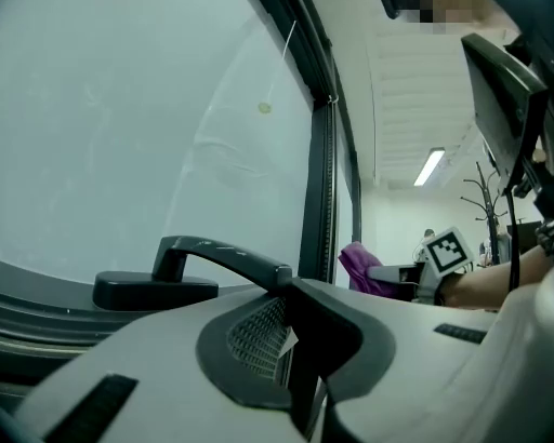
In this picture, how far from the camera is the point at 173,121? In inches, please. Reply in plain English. Measured from the camera, the point at 173,121 is 6 in away.
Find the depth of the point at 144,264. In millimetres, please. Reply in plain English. The distance between the lens and the point at 144,264 is 144 mm.
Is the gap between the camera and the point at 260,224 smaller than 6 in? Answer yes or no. no
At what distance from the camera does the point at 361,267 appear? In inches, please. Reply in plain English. The range from the camera to the point at 361,267 is 12 in.
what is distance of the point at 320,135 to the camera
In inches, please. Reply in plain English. In this image, the depth of the point at 320,135 is roughly 22 in.
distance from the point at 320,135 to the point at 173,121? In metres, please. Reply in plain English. Measured point to point, the point at 320,135 and the point at 173,121 are 0.54 m apart.
